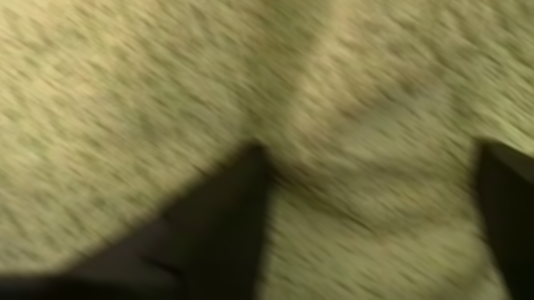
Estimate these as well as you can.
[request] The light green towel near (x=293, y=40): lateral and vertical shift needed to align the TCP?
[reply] Left: 0.016 m, up: 0.028 m.
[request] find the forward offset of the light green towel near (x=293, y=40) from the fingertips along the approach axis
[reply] ~0.006 m.
